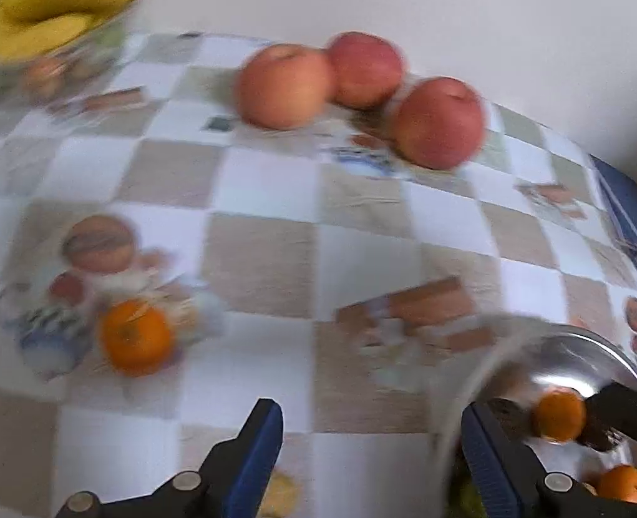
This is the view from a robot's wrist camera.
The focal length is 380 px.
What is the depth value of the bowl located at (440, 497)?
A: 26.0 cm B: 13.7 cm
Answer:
B
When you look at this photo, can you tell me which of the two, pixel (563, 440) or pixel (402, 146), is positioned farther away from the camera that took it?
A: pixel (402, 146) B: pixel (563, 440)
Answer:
A
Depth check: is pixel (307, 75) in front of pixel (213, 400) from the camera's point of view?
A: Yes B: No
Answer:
B
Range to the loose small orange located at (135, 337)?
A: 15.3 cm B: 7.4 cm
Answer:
A
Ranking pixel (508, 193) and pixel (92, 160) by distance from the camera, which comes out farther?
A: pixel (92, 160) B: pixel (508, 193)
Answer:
B
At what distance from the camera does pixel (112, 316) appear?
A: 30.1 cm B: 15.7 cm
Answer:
B
